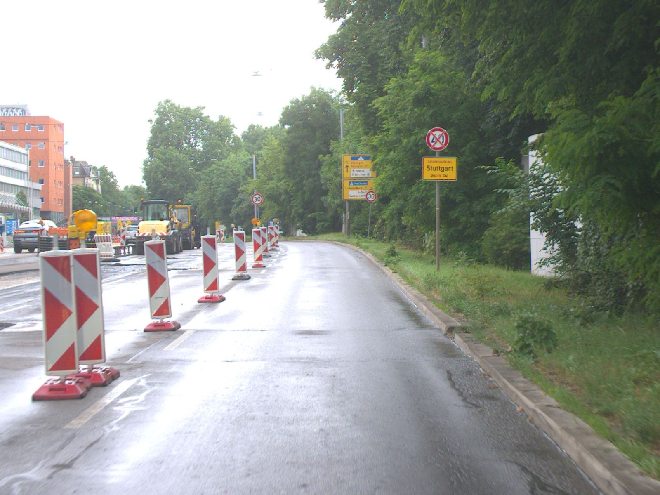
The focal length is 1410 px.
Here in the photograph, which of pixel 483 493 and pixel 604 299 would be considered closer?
pixel 483 493

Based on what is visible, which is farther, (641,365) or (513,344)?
(513,344)

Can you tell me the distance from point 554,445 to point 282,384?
396cm

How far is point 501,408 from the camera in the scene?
38.2 ft

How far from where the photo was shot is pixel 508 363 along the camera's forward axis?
567 inches

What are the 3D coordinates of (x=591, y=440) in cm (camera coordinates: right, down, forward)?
(171, 126, 924)

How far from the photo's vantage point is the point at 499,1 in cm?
1971

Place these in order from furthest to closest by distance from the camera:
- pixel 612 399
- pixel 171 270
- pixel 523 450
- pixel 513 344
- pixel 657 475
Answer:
pixel 171 270 → pixel 513 344 → pixel 612 399 → pixel 523 450 → pixel 657 475

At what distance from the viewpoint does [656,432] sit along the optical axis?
29.0 ft

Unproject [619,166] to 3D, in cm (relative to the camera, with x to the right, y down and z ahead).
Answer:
(315, -87, 1534)

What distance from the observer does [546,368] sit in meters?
13.6

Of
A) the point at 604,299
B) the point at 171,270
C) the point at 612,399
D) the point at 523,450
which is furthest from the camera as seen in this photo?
the point at 604,299

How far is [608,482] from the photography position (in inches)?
322

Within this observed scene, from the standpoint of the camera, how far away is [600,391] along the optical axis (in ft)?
36.1

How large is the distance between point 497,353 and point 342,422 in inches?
184

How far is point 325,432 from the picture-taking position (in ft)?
33.9

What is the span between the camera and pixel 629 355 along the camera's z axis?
13.4m

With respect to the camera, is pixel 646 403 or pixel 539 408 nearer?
pixel 646 403

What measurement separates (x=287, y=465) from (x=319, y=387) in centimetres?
390

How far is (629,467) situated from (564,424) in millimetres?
1859

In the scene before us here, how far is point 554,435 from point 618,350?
3.74 metres

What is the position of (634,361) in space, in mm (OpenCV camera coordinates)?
(2803, 1043, 12999)

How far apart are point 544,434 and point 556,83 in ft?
28.1
